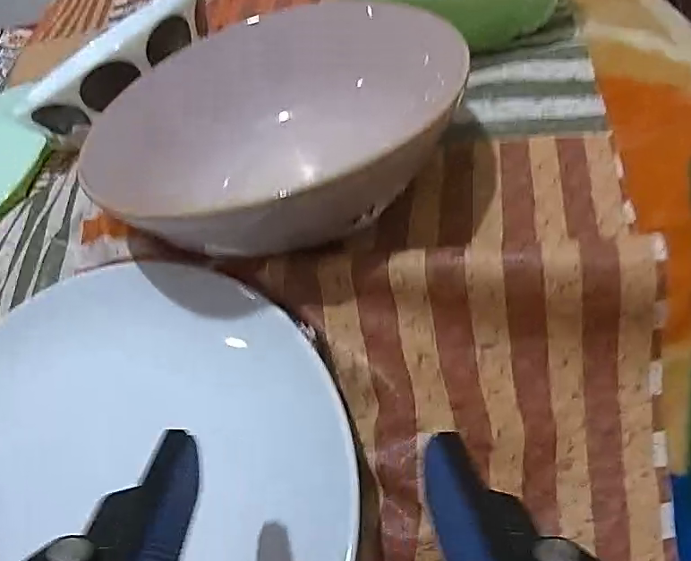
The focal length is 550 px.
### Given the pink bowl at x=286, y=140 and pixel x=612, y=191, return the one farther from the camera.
the pink bowl at x=286, y=140

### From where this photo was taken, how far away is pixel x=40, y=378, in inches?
7.7 inches

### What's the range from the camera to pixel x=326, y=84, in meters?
0.242 meters

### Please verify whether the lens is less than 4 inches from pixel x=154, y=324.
no

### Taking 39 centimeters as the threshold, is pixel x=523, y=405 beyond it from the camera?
no

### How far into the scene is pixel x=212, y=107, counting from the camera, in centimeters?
24.9 centimeters

